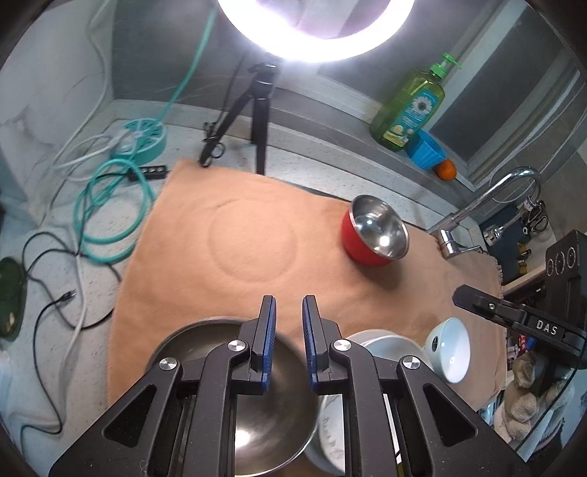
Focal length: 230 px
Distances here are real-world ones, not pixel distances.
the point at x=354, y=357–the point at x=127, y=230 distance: 12 inches.
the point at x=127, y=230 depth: 10 inches.
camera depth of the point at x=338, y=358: 3 inches.
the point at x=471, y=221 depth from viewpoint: 24 inches.
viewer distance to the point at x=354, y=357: 3 inches.
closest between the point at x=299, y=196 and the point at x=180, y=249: The point at x=180, y=249.
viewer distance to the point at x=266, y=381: 3 inches.
